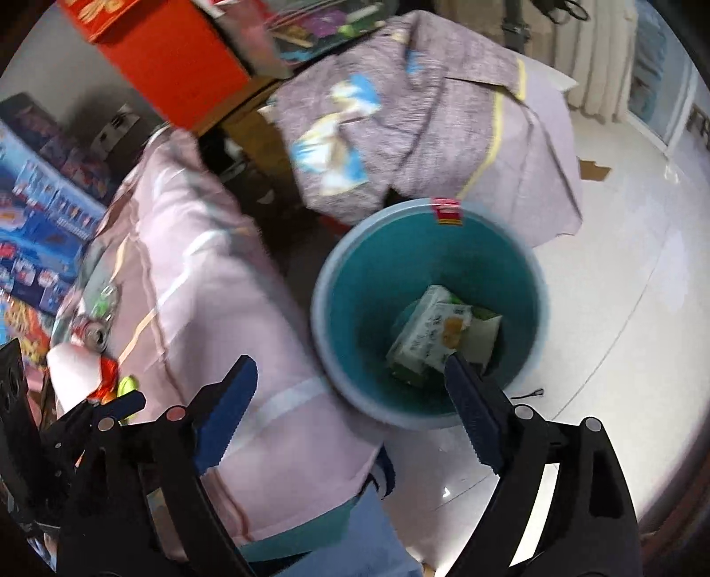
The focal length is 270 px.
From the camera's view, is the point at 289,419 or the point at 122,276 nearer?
the point at 289,419

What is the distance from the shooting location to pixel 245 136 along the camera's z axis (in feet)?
1.638

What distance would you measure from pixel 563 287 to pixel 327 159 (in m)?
0.658

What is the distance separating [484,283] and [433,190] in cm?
14.9

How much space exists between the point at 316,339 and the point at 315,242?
0.625 metres

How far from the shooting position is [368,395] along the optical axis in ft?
0.781

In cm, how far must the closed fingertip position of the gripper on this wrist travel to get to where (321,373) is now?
12.1

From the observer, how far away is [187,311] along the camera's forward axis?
25.2 cm

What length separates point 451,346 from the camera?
33.6cm

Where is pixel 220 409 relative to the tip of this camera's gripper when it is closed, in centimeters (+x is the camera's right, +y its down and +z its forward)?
(-4.6, 0.6, -5.0)

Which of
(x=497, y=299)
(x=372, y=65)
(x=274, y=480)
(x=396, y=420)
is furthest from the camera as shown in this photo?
(x=497, y=299)

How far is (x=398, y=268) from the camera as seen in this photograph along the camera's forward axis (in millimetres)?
381

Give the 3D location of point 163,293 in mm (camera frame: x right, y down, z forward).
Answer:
(-240, 10, 288)

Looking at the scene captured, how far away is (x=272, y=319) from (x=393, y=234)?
17.3 centimetres

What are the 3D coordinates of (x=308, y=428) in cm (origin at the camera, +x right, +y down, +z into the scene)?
(-3.2, 10.6, 18.2)

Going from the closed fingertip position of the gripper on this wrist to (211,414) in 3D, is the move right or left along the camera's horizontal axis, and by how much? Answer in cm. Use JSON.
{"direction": "left", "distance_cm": 4.6}

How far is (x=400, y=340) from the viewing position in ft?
1.419

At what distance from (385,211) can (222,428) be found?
10.53 inches

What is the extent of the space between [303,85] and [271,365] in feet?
1.241

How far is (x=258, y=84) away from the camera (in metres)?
0.438

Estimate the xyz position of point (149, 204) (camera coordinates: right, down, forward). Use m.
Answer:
(-0.346, -0.140, 0.359)

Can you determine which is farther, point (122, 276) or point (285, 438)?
point (122, 276)

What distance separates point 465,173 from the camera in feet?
0.934

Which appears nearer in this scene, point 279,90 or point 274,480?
point 274,480

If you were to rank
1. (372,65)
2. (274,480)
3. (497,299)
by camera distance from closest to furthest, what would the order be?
(274,480) → (372,65) → (497,299)

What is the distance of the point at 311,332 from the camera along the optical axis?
0.272m

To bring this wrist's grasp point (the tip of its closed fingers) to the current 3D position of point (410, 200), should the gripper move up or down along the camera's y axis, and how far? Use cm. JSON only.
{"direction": "up", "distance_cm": 13.1}
